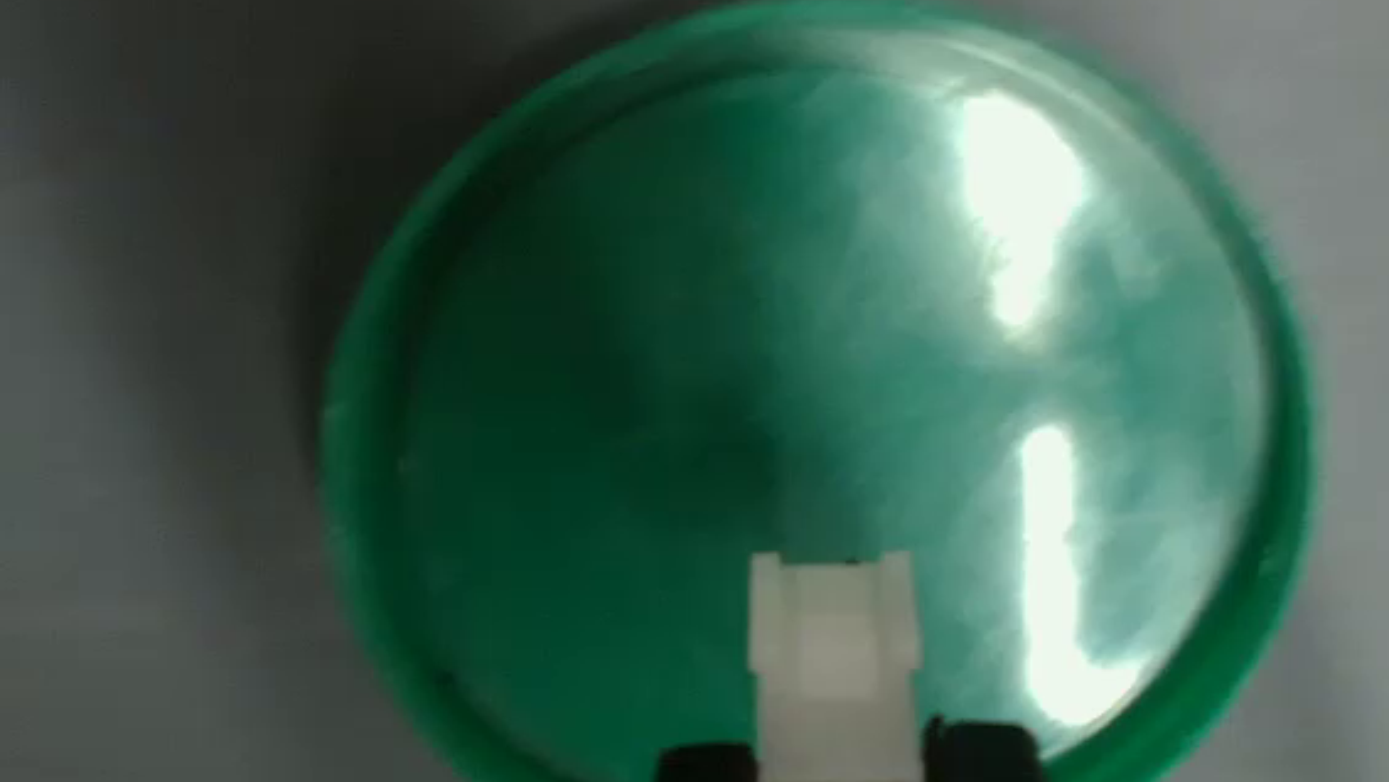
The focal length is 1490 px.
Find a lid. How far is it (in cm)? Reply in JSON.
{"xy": [814, 424], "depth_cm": 14.2}
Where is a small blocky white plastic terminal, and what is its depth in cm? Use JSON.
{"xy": [834, 682], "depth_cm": 10.1}
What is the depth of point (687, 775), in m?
0.103
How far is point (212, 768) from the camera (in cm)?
15.3
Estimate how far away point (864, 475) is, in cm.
14.3
